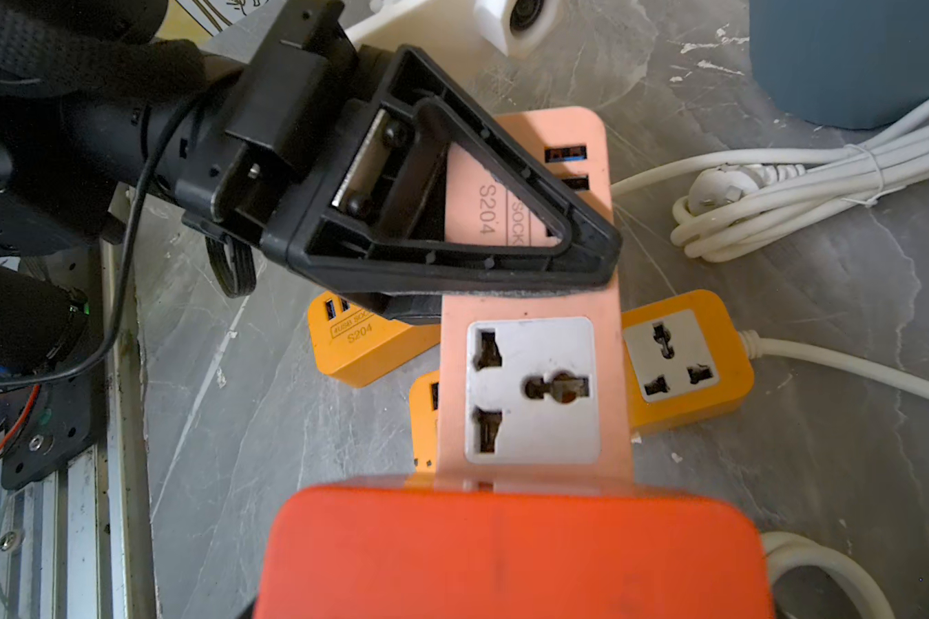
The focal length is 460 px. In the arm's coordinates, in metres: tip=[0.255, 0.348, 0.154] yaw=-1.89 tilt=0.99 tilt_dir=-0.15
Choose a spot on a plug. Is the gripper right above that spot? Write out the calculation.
Plug: at (721, 189)
Where the gripper would land: (503, 523)
Gap right in the image: about 0.091 m
Gap up in the image: about 0.152 m
Image right, in the arm's axes = (cos(yaw), sin(yaw)) = (cos(-1.89), sin(-1.89)) = (-0.314, -0.949)
Image up, in the arm's axes = (-sin(yaw), cos(yaw)) = (0.949, -0.314)
Move = gap right * image right + gap up * image up = 0.091 * (-0.314, -0.949) + 0.152 * (0.949, -0.314) = (0.116, -0.134) m
Target = tip + move = (0.255, 0.348) + (0.116, -0.134) = (0.371, 0.214) m
Length of the move = sqrt(0.116^2 + (-0.134)^2) = 0.177 m
Lined up (within 0.02 m)? 0.177 >= 0.02, so no
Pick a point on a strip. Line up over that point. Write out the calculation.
Strip: at (531, 387)
Where the gripper would land: (503, 523)
Gap right in the image: about 0.006 m
Gap up in the image: about 0.027 m
Image right, in the arm's axes = (cos(yaw), sin(yaw)) = (cos(-1.89), sin(-1.89)) = (-0.314, -0.949)
Image up, in the arm's axes = (-sin(yaw), cos(yaw)) = (0.949, -0.314)
Move = gap right * image right + gap up * image up = 0.006 * (-0.314, -0.949) + 0.027 * (0.949, -0.314) = (0.024, -0.014) m
Target = tip + move = (0.255, 0.348) + (0.024, -0.014) = (0.279, 0.334) m
Length of the move = sqrt(0.024^2 + (-0.014)^2) = 0.028 m
Lined up already (within 0.02 m)? 0.028 >= 0.02, so no
